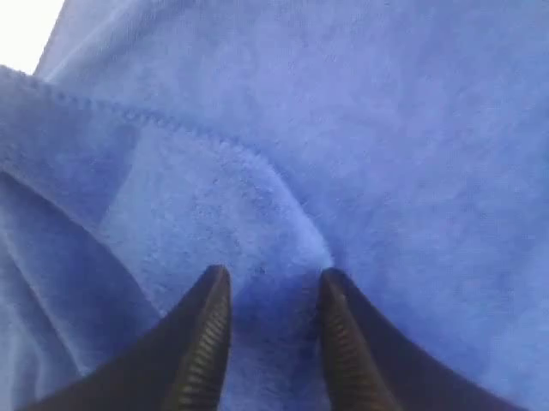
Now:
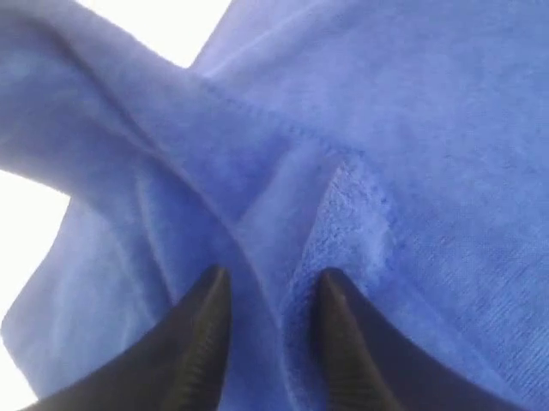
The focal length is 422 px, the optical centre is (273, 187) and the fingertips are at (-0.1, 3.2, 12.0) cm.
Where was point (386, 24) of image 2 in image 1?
[220, 11]
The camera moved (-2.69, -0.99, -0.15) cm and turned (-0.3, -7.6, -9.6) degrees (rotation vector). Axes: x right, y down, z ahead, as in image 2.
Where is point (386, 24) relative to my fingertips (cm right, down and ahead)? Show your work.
Same point in image 1: (220, 11)
Lens distortion: small
With the camera's turn undone = (220, 11) rotated by (0.3, 7.6, 9.6) degrees = (306, 7)
Disparity in x = 306 - 386 = -80 px
Pixels from centre = 306 - 273 = 33 px
Depth = (focal length * move right - pixels from centre * move ahead) / disparity = (422 * (-2.69) - 33 * (-0.15)) / (-80) = (-1135.18 - (-4.95)) / (-80) = -1130.23 / (-80) = 14.1 cm
Right of the camera = (x - centre x) * depth / focal length = (386 - 273) * 14.1 / 422 = 3.8 cm
Down from the camera = (y - centre y) * depth / focal length = (24 - 187) * 14.1 / 422 = -5.4 cm
From the fingertips = (right, down, depth) - fingertips = (3.8, -5.4, 14.1) - (-0.1, 3.2, 12.0) = (3.9, -8.6, 2.1) cm
Between the fingers? no
